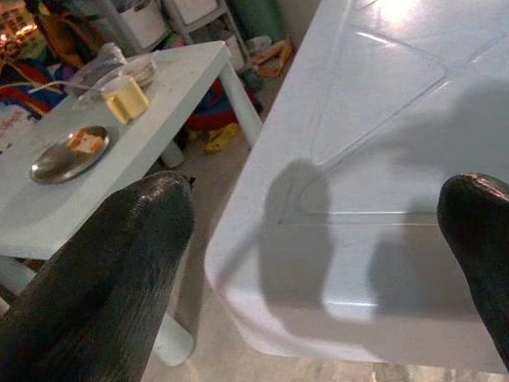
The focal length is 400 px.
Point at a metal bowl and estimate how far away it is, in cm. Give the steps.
Pixel: (60, 163)
Edges: (34, 180), (106, 132)
Span in the image = √((106 − 34)² + (180 − 132)²) = 87 px
True span ≈ 17.3 cm
Distance = focal length × true span ÷ span in the image = 400 × 17.3 ÷ 87 = 79.5 cm
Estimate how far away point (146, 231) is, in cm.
7.6
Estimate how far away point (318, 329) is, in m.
0.132
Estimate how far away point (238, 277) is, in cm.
14.3
